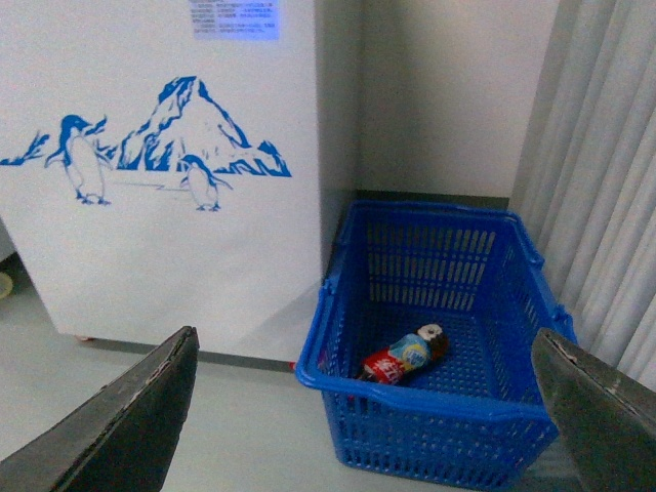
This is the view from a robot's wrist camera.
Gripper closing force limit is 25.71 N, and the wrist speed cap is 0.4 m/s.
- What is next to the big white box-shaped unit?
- A blue basket is next to it, on the right.
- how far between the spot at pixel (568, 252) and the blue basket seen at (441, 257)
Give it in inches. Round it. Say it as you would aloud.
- nine inches
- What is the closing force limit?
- 25.71 N
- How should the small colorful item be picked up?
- Grip it gently around its middle and lift it straight up, clear of the surrounding walls.
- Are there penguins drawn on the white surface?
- Yes, two blue penguins.
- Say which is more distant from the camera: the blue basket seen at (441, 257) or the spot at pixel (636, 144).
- the blue basket seen at (441, 257)
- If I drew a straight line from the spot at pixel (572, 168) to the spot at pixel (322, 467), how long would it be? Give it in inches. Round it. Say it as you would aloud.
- twenty-five inches
